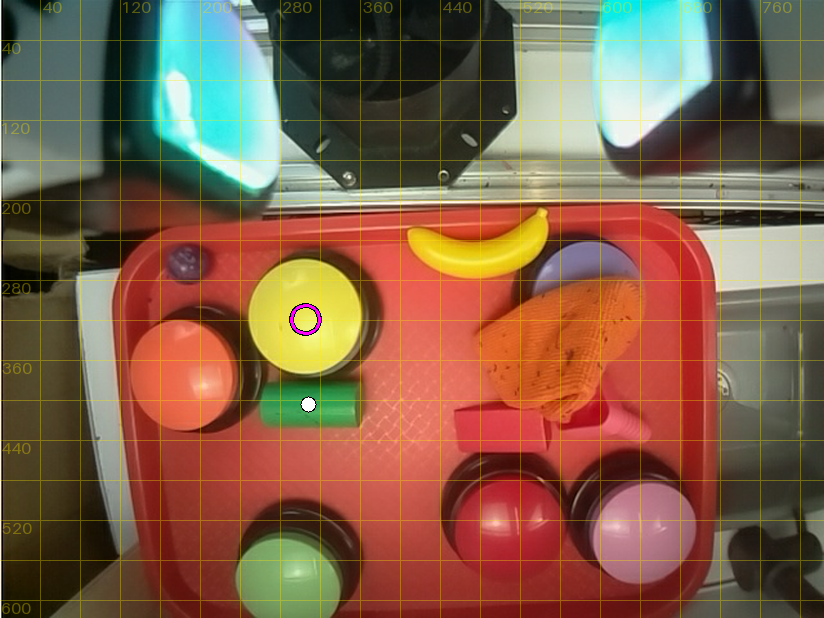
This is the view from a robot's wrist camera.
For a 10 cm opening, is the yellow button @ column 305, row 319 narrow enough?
yes
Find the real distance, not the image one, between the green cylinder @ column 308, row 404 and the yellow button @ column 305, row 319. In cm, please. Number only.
5.4
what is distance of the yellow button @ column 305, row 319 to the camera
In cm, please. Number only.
25.1
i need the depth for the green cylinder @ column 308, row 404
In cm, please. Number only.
26.1
